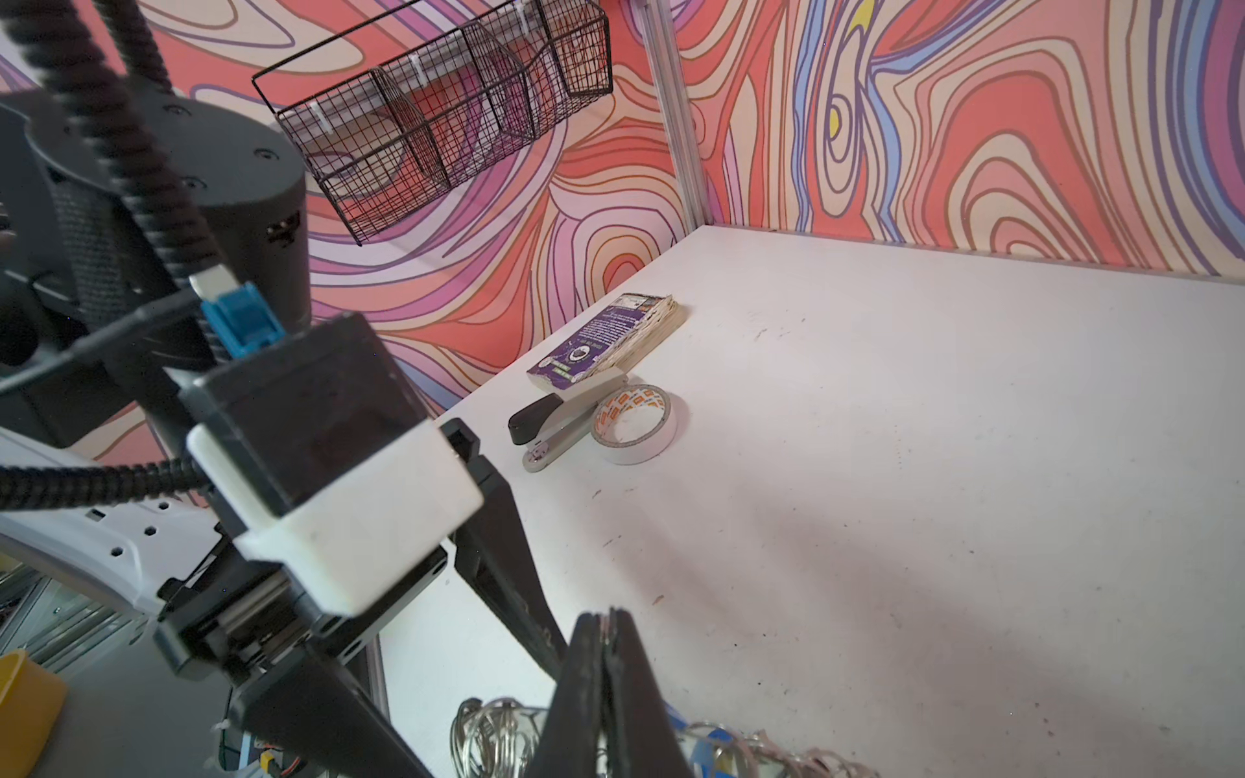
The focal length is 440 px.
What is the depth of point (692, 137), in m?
0.766
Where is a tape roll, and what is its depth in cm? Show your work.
Position in the image: (633, 423)
Endpoints: (599, 445), (672, 402)
Apparent span = √((672 - 599)² + (445 - 402)²) = 85 px
Actual span ≈ 8.6 cm
Distance = focal length × actual span / apparent span = 440 × 8.6 / 85 = 44.5 cm
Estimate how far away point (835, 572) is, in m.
0.299
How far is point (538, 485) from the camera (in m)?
0.470
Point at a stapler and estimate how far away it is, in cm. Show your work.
Position in the image: (546, 425)
Endpoints: (524, 444), (618, 369)
Apparent span = √((618 - 524)² + (444 - 369)²) = 120 px
Actual span ≈ 13.4 cm
Distance = focal length × actual span / apparent span = 440 × 13.4 / 120 = 49.1 cm
